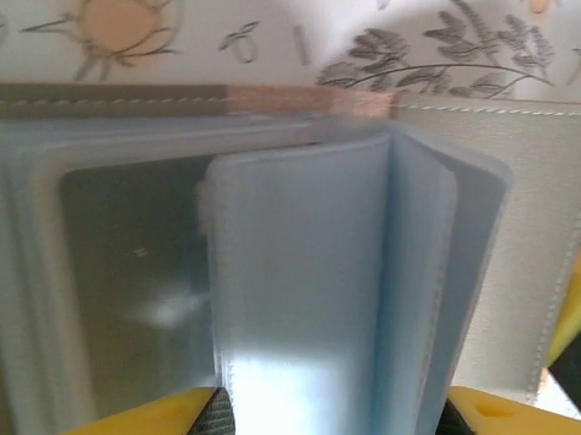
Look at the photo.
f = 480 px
<question>If I drew a straight line from the dark card located at [128, 257] to the point at [255, 375], how long would it be, in cm? A rough figure will do.</question>
<answer>4</answer>
<question>If I drew a straight line from the point at [532, 389] to the point at [153, 433], how long would it be, in cm? A rough figure will do.</question>
<answer>12</answer>
<question>If I drew a straight line from the point at [34, 333] to the point at [472, 0], how long would it be, in cm? A rough figure will do.</question>
<answer>14</answer>
